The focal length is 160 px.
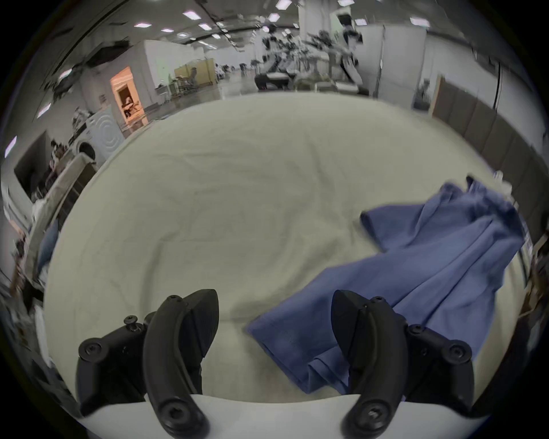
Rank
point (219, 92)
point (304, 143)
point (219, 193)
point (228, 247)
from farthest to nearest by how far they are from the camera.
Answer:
point (219, 92), point (304, 143), point (219, 193), point (228, 247)

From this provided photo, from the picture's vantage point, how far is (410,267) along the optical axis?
0.446 ft

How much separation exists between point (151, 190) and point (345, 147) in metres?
0.365

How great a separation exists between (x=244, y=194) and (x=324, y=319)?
0.555 feet

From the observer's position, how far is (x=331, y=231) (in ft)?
0.537

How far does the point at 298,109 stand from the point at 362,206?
410 millimetres

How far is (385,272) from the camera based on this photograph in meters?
0.140

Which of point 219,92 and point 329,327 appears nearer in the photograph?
point 329,327

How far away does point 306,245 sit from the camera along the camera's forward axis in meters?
0.156

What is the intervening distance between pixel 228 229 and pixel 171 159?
251 millimetres

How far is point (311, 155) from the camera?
0.251 m

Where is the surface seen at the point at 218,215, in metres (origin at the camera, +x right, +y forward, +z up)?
(-0.067, 0.187, 0.006)

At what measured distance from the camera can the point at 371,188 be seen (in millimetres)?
199

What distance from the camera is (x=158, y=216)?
19.5 centimetres

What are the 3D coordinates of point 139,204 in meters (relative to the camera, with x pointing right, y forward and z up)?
(-0.233, 0.216, 0.027)

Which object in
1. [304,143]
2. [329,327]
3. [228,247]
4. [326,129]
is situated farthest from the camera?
[326,129]

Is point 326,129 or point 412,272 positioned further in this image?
point 326,129

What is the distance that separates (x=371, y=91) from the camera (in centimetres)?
221.0

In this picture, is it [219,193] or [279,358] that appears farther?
[219,193]

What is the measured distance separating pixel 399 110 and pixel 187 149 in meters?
0.958

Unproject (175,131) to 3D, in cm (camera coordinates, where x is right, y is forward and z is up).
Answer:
(-32.7, 41.6, 29.3)

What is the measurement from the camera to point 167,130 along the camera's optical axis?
0.442 meters

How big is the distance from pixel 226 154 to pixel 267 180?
0.375 ft
